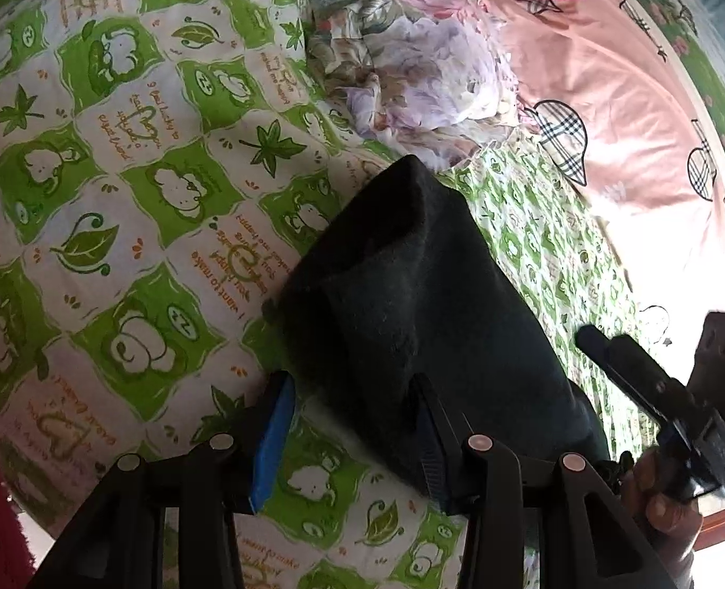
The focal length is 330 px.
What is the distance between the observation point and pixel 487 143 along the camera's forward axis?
0.347m

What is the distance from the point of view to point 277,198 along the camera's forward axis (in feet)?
0.467

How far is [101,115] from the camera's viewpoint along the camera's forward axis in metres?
0.084

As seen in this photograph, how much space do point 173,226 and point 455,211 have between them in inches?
5.07

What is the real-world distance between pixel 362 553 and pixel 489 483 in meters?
0.084

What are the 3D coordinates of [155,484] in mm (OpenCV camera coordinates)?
(-51, 48, 59)

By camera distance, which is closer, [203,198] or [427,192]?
[203,198]

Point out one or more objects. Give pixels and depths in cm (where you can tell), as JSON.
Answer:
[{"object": "pink cover", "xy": [617, 116]}, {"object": "green-checked bedsheet", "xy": [109, 205], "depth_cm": 8.8}]

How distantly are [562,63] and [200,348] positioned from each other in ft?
2.165

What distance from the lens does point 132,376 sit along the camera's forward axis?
0.272ft

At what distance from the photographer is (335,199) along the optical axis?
0.541ft

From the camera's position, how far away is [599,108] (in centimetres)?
40.0

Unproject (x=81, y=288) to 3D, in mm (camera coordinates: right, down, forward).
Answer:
(-93, -2, 79)

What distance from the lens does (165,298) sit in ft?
0.321

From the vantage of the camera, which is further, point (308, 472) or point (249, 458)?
point (308, 472)

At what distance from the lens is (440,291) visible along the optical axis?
148mm

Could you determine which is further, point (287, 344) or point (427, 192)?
point (427, 192)

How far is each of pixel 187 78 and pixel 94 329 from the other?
0.109 metres
